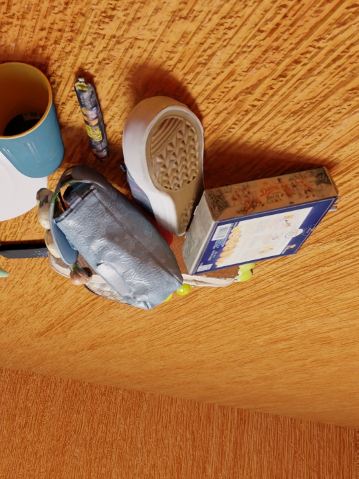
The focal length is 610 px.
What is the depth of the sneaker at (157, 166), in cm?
65.0
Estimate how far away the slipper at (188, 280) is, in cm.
86.7
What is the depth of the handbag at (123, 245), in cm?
71.8
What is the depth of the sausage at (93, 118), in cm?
62.7
